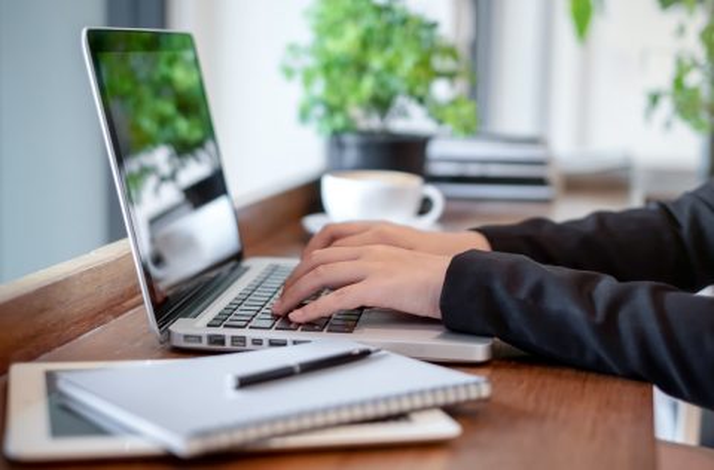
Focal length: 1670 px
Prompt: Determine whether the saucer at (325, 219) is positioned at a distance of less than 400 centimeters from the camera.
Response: yep

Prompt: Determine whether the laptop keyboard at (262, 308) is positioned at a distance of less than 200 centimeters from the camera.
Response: yep

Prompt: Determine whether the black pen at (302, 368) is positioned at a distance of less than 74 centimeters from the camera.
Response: nope

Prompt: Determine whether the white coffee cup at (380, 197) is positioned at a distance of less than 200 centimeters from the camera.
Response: yep

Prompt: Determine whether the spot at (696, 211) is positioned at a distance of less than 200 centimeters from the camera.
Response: yep

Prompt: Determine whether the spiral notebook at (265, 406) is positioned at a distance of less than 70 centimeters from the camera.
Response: nope

